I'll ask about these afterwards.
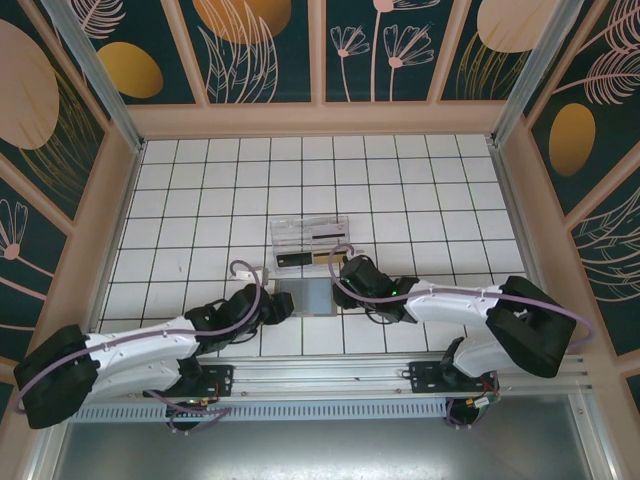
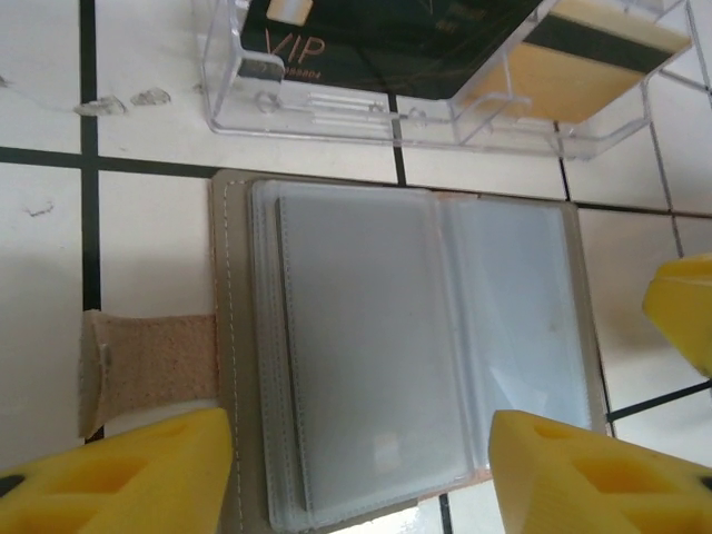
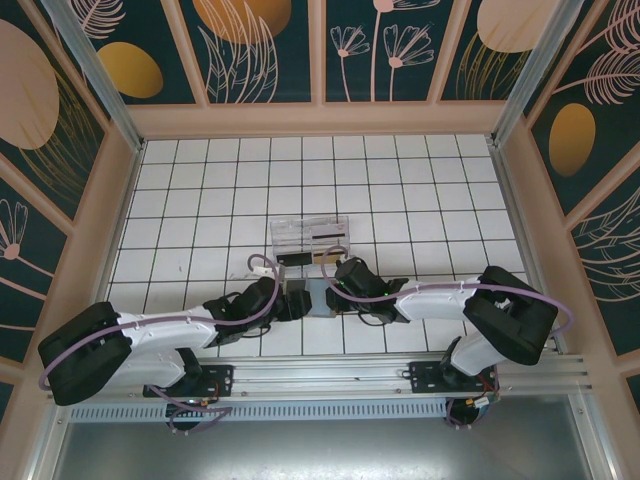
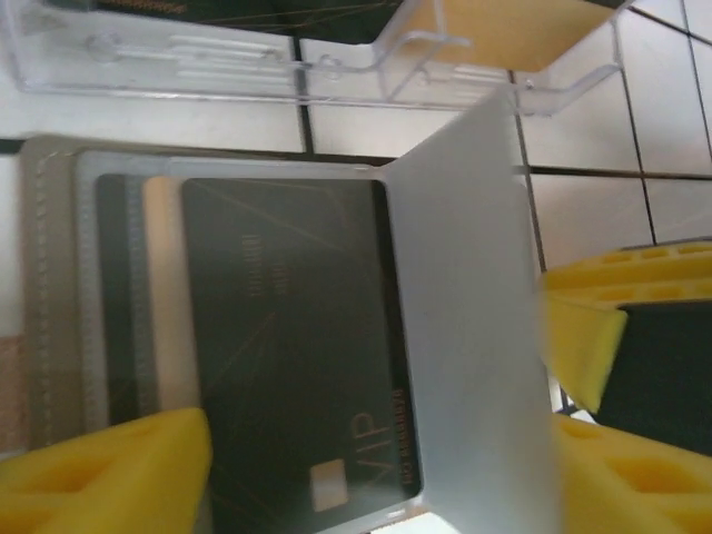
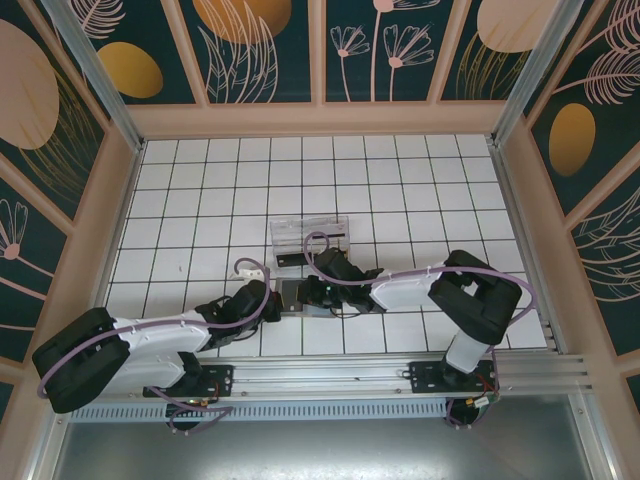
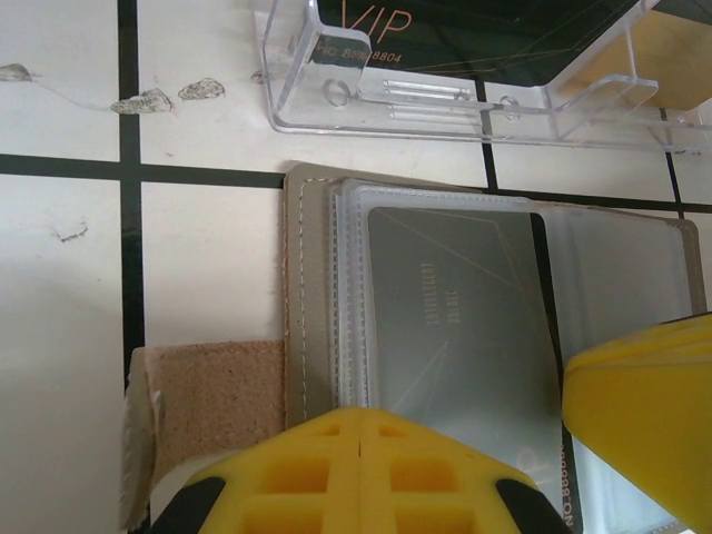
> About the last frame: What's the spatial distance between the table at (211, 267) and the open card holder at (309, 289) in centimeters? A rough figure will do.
~2 centimeters.
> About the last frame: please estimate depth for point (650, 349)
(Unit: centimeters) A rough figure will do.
~10 centimeters.
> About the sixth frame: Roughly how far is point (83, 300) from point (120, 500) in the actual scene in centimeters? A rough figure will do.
~4 centimeters.
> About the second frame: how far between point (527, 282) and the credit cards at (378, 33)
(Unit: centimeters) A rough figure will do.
~11 centimeters.
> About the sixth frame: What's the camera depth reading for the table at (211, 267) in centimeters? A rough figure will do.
~9 centimeters.
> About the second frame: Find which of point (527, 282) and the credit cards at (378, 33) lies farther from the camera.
Point (527, 282).
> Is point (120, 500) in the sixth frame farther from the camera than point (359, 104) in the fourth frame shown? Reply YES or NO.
NO.
